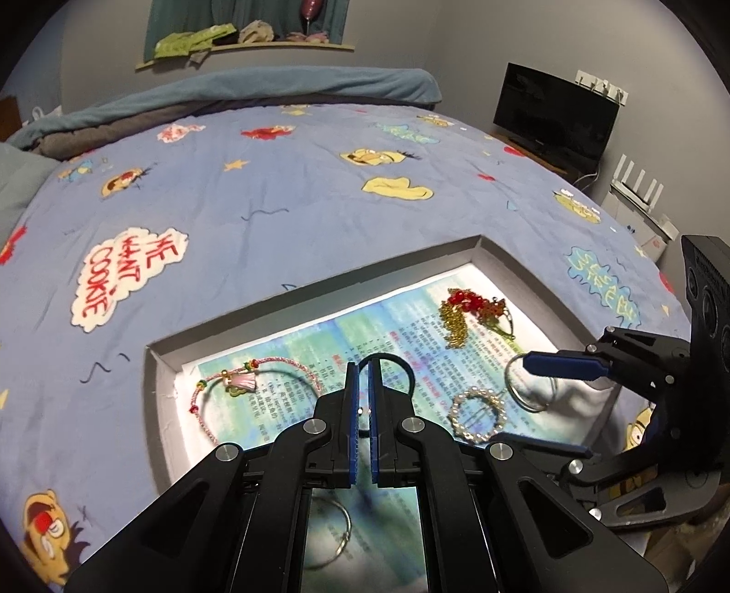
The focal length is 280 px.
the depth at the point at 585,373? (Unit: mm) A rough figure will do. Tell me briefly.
Close to 132mm.
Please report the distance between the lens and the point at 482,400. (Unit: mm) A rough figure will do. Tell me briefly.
171mm, roughly.
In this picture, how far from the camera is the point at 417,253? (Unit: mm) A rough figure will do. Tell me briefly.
About 221mm.
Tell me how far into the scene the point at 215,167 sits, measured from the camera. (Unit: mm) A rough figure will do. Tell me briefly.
Around 392mm.
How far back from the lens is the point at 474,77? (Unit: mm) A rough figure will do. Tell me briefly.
Maybe 1464mm.
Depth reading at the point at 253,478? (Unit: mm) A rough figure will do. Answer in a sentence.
Its depth is about 61mm.
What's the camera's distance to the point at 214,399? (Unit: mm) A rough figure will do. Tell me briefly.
Looks like 153mm.
